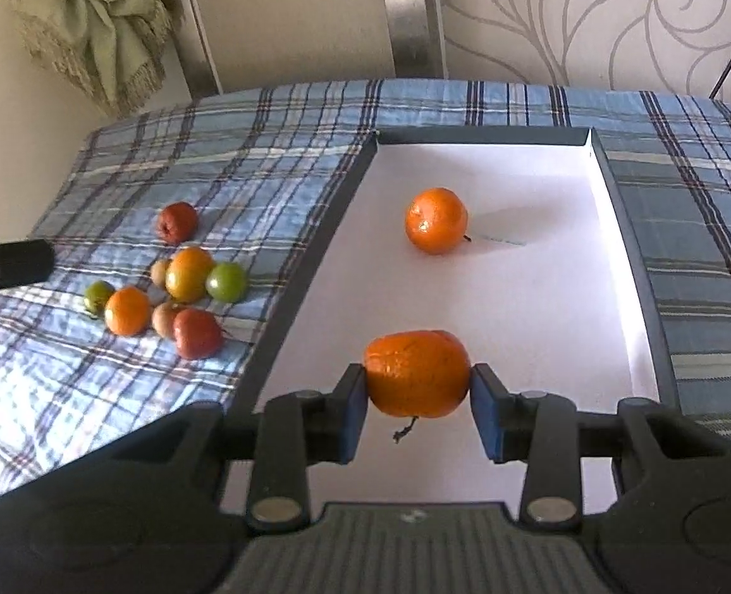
* **farther from viewpoint pixel x=283, y=276 vs pixel x=601, y=439:** pixel x=283, y=276
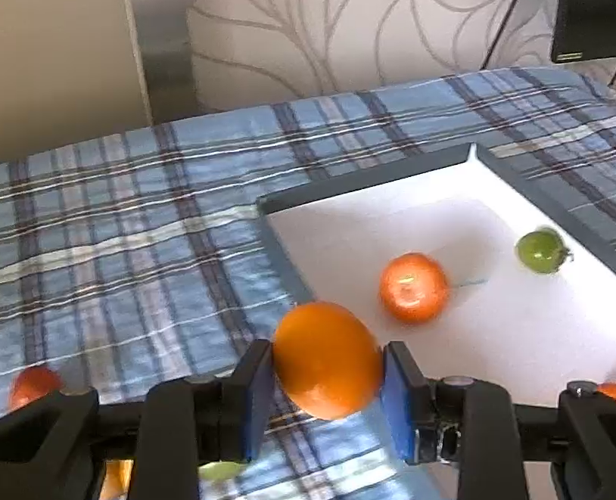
* **farther from viewpoint pixel x=496, y=115 vs pixel x=549, y=252:** pixel x=496, y=115
